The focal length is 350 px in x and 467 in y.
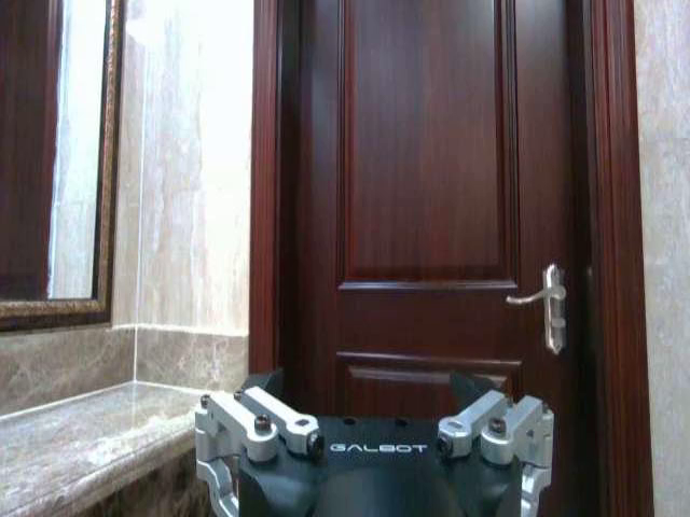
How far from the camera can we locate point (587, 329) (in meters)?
0.717

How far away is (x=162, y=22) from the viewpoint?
1.038 metres

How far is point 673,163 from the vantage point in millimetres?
625

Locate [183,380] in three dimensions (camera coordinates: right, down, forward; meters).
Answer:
(-0.439, 0.236, 0.929)

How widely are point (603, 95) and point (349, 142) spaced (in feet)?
1.816

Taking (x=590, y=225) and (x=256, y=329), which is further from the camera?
(x=256, y=329)

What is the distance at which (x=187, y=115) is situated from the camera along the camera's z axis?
99.4 centimetres

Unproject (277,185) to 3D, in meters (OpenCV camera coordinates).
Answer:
(-0.180, -0.142, 0.878)

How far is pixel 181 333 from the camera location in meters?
0.938

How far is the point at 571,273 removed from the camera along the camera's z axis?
29.33 inches

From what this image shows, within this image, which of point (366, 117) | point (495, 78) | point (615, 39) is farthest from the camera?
point (366, 117)

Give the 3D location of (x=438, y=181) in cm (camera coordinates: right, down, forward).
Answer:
(21.5, -14.7, 85.5)

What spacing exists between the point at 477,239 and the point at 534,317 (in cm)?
17.5

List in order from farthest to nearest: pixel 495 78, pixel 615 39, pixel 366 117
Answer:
pixel 366 117, pixel 495 78, pixel 615 39

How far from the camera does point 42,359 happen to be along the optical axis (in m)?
0.739

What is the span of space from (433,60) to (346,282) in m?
0.470

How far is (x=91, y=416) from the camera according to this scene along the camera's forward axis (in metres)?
0.695

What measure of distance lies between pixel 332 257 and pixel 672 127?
2.331ft

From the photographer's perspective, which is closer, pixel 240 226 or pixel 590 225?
pixel 590 225

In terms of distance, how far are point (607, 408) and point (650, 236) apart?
24.9 cm

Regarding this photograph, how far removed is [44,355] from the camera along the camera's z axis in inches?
29.27

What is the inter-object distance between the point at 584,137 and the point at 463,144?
24.6 cm
